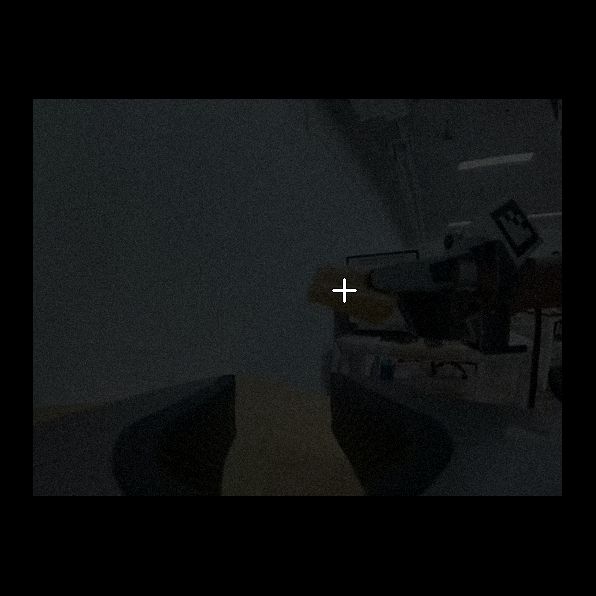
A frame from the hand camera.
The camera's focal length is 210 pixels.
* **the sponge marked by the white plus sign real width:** 4.7 centimetres
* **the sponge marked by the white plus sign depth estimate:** 19.8 centimetres
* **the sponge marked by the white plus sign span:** 8.4 centimetres
